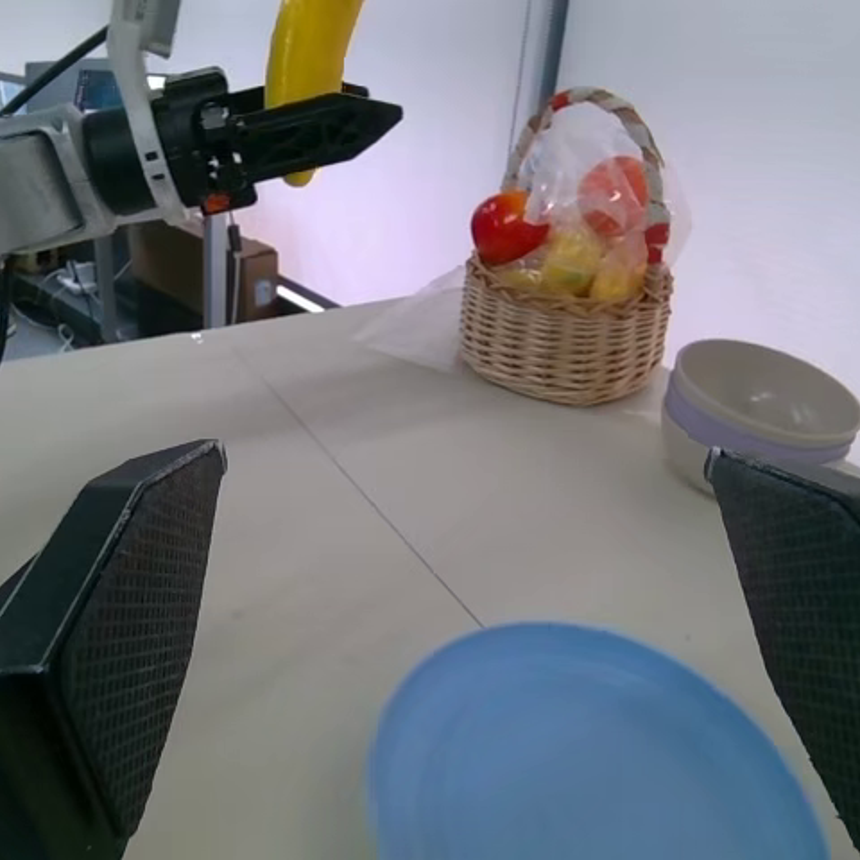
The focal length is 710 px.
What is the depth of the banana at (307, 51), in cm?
33.1
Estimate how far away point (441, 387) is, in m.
0.65
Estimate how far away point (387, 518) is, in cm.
49.6
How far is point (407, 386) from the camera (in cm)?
65.4
